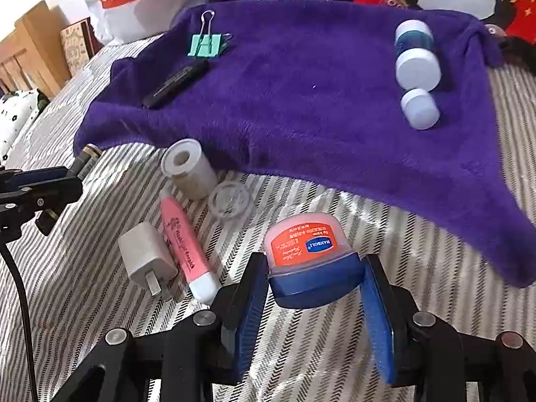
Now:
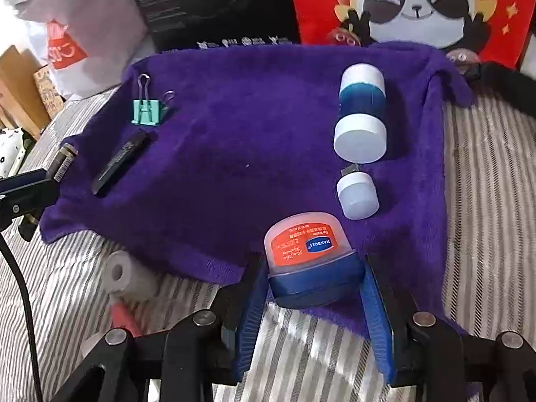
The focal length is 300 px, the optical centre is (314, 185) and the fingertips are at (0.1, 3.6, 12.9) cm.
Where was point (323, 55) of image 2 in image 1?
[379, 12]
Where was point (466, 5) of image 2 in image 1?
out of view
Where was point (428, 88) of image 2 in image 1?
[468, 44]
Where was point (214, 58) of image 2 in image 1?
[275, 8]
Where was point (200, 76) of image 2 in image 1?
[259, 22]
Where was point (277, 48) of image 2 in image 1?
[337, 4]
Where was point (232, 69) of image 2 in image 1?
[293, 18]
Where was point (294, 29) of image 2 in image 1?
out of view
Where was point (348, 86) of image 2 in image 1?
[404, 33]
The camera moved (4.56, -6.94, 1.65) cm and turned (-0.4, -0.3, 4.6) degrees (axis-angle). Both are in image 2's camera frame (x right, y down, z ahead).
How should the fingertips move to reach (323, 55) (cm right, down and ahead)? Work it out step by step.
Match in image 1: (379, 12)
Lens distortion: too large to triangulate
Depth by eye: about 25.0 cm
Right of the camera: about 0.8 cm
Down from the camera: about -11.7 cm
Offset = (right, down, depth) - fingertips = (0.8, -11.7, 25.0) - (0.1, 3.6, 12.9) = (0.7, -15.3, 12.1) cm
Between the fingers? no
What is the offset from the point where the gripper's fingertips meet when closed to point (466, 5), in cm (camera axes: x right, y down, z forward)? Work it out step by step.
Match in image 1: out of view, so can't triangulate
Depth by eye: about 20.1 cm
Right of the camera: about 13.1 cm
Down from the camera: about -15.7 cm
Offset = (right, down, depth) - fingertips = (13.1, -15.7, 20.1) - (0.1, 3.6, 12.9) = (13.0, -19.3, 7.2) cm
Between the fingers? no
